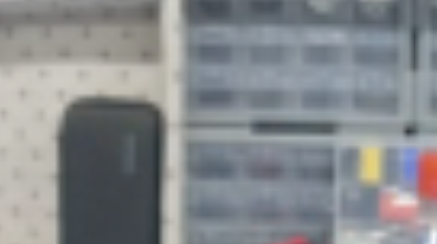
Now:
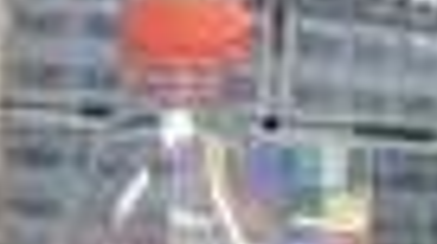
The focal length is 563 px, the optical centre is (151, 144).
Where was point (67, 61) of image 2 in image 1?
[237, 85]
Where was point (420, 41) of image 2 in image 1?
out of view
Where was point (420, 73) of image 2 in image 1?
out of view
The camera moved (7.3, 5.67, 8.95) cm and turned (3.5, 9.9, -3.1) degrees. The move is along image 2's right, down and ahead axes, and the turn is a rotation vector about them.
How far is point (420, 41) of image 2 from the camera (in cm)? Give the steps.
In image 1: out of view, so can't triangulate
Depth by eye ≈ 56.6 cm
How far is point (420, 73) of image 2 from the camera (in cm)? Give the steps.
In image 1: out of view, so can't triangulate
Depth by eye ≈ 57.0 cm
